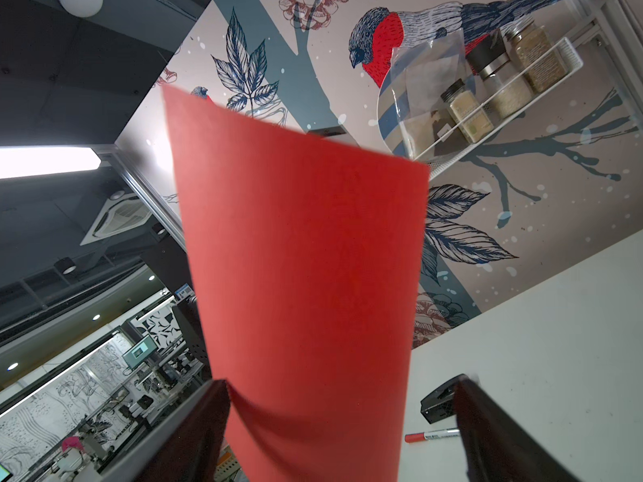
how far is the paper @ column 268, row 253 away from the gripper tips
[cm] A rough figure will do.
6

